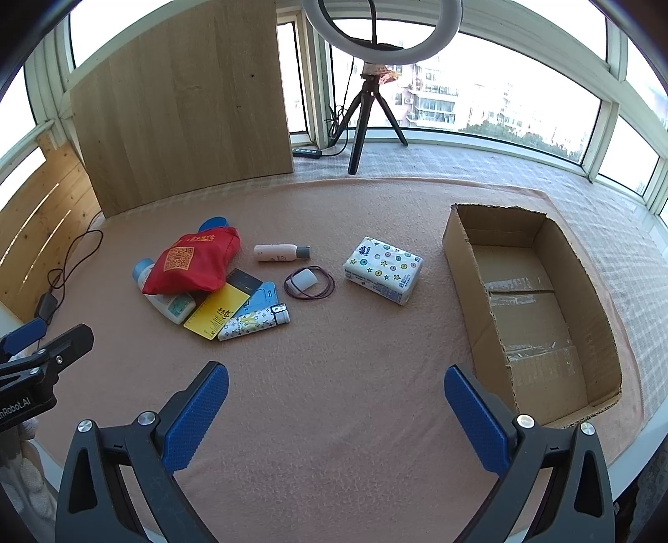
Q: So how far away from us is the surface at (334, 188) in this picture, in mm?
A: 410
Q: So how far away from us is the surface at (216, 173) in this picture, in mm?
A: 444
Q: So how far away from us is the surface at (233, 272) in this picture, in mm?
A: 309
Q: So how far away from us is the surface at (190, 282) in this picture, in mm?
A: 253
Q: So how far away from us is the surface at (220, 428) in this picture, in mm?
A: 205
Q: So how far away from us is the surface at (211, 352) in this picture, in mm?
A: 253
